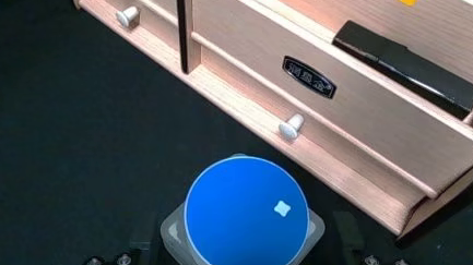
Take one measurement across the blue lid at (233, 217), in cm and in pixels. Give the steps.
Physical size ≈ 5.2 cm
Endpoints: (185, 217), (308, 217)
Apparent size = 308 - 185 = 123 px
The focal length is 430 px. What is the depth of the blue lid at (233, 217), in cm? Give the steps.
Distance = focal length × physical size / apparent size = 430 × 5.2 / 123 = 18.2 cm
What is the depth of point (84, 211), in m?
0.238
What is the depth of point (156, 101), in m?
0.281
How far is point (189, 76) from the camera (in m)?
0.287
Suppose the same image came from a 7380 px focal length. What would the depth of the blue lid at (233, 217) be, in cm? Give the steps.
Distance = focal length × physical size / apparent size = 7380 × 5.2 / 123 = 312.0 cm
